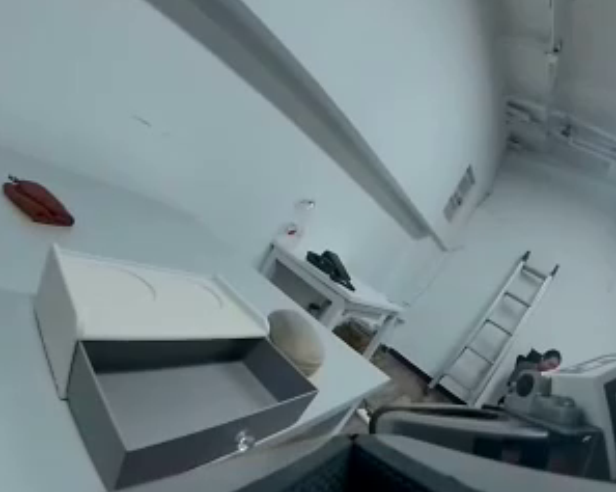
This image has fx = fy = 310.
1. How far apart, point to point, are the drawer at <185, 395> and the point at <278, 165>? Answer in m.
Roughly 1.319 m
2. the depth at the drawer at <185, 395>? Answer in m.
Roughly 0.305 m
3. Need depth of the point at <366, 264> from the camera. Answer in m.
Roughly 2.488 m
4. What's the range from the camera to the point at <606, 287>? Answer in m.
Roughly 2.306 m
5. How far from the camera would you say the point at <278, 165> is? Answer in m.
Roughly 1.508 m
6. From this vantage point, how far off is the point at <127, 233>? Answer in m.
Roughly 0.679 m
